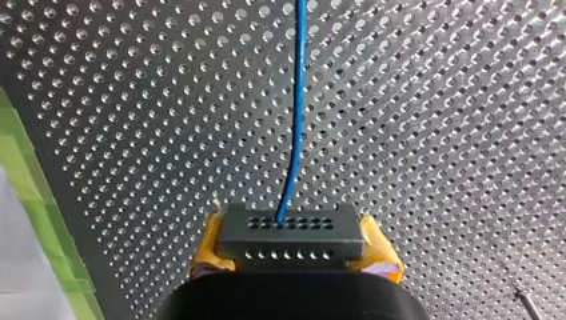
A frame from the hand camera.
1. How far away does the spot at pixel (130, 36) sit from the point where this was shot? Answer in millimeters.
Maybe 350 millimeters.
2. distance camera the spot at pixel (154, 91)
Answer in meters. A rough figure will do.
Looks like 0.38 meters.
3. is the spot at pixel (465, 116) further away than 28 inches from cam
No
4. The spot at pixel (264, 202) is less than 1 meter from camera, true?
Yes
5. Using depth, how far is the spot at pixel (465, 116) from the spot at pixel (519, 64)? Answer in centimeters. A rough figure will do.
Looks like 6 centimeters.
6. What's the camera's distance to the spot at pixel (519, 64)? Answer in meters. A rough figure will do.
0.36 meters.
